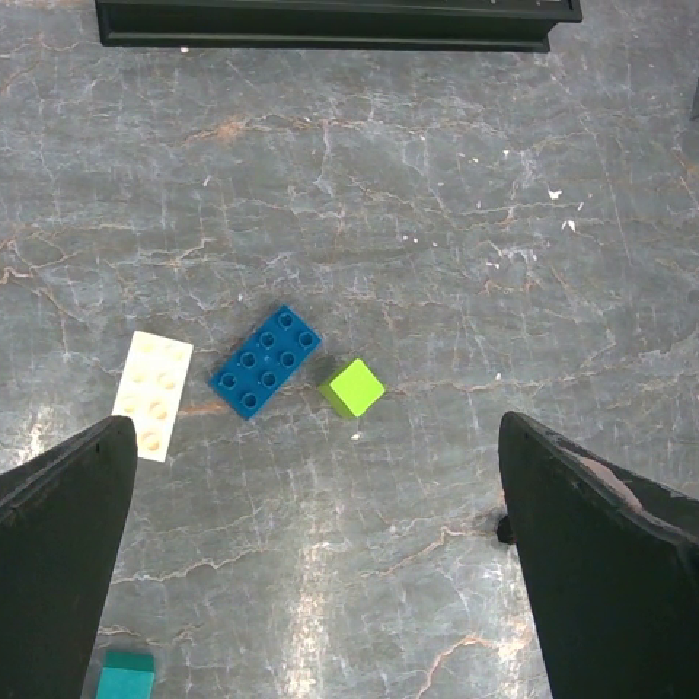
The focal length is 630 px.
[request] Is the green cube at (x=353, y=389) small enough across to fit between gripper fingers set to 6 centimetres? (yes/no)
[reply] Yes
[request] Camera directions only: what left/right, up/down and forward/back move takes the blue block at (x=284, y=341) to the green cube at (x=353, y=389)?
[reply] Right: 3.9 centimetres, down: 2.7 centimetres, back: 0.7 centimetres
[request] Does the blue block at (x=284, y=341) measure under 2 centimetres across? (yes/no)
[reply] No
